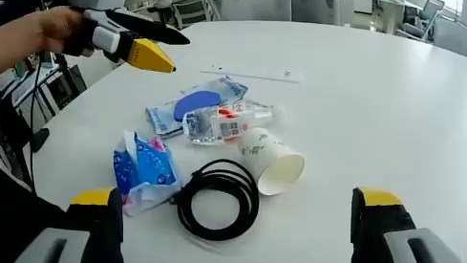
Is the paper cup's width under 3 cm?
Nope.
